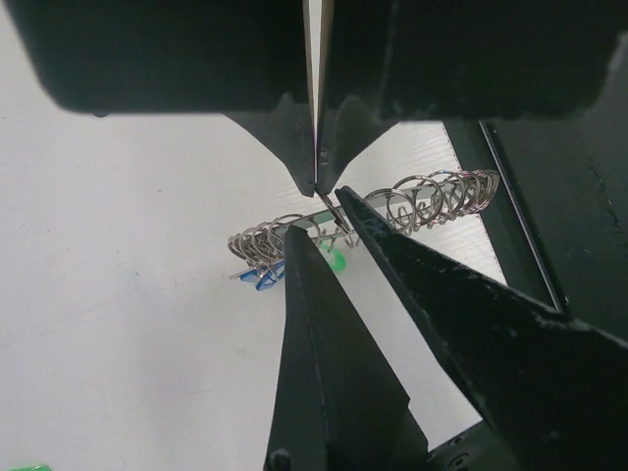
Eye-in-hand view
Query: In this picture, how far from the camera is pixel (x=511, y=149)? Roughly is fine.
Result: Roughly 32 cm from the viewpoint.
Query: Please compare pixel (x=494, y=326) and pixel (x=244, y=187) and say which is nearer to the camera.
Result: Pixel (x=494, y=326) is the nearer one.
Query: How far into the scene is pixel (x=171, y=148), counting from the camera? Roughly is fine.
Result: 35 cm, roughly.
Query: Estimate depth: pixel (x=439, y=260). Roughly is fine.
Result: Approximately 8 cm.
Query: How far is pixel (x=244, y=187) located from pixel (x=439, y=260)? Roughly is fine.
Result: Around 28 cm, point to point.
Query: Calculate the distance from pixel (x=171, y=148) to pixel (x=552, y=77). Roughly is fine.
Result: Looks like 36 cm.
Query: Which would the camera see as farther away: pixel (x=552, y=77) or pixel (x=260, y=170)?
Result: Pixel (x=260, y=170) is the more distant one.
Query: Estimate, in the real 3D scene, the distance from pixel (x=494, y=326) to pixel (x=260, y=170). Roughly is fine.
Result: Approximately 30 cm.
